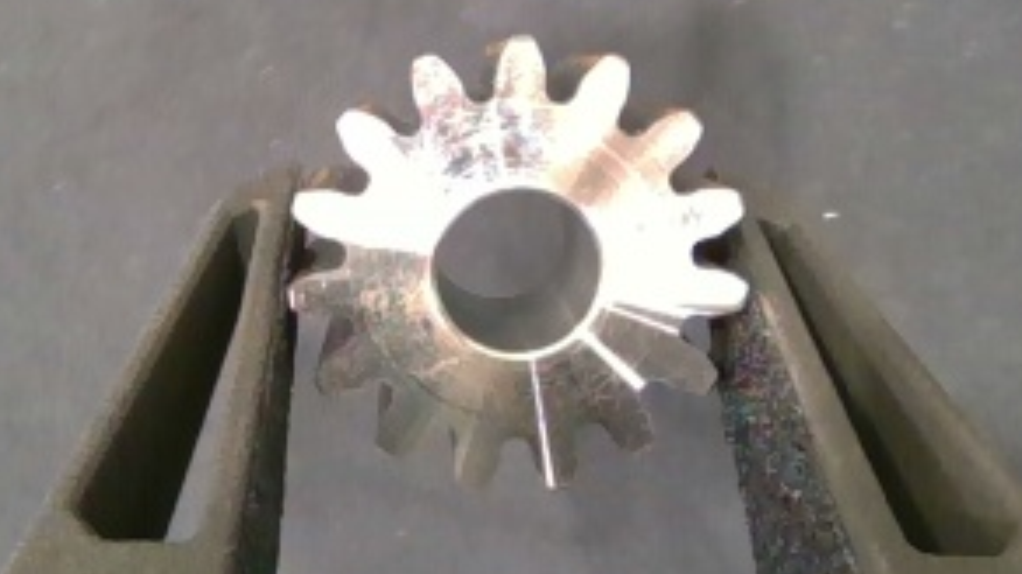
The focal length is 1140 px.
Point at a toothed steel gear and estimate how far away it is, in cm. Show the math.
Position in the image: (530, 365)
Opposite edges: (511, 437), (528, 39)
Apparent size = sqrt((528 - 511)**2 + (437 - 39)**2) = 398 px
Physical size ~ 3.7 cm
Distance = focal length * physical size / apparent size = 1140 * 3.7 / 398 = 10.6 cm
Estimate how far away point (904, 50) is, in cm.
18.7
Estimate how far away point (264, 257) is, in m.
0.104
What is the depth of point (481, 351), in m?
0.105
